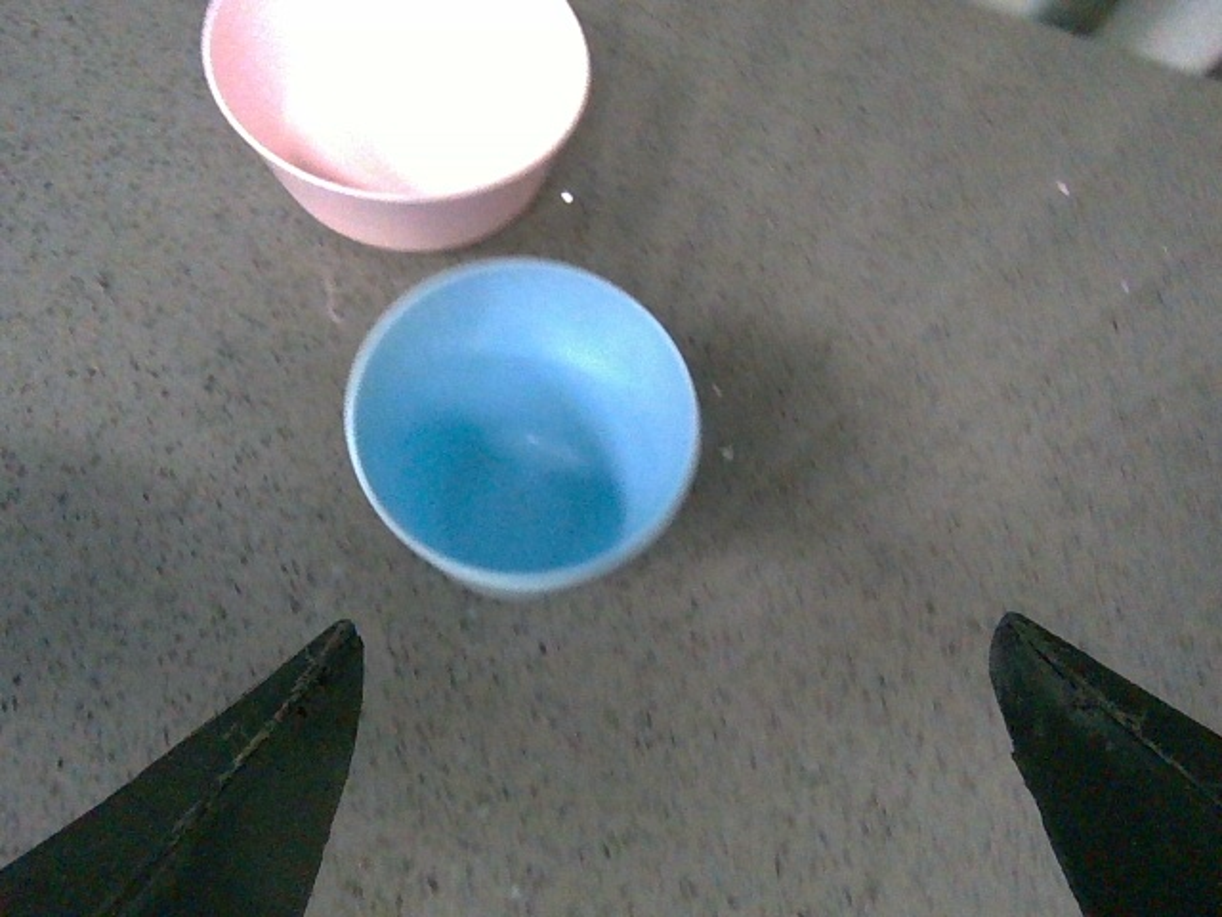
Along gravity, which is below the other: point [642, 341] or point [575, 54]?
Point [575, 54].

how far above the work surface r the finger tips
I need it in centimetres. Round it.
~13 centimetres.

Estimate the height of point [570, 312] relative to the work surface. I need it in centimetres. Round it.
~7 centimetres.

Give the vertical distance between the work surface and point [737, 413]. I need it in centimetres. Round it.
~0 centimetres.

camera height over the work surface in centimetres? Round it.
~23 centimetres.

